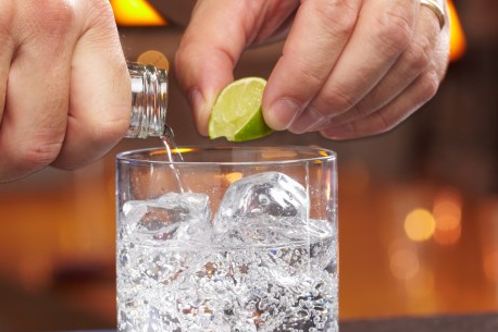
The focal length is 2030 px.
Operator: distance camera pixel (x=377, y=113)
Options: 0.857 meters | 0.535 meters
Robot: 0.857 meters
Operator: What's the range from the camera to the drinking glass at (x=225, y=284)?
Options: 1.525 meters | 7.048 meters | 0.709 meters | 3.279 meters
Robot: 0.709 meters
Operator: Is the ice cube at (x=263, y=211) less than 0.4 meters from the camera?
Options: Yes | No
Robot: No
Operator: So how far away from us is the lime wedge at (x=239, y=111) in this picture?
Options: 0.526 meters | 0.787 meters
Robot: 0.787 meters
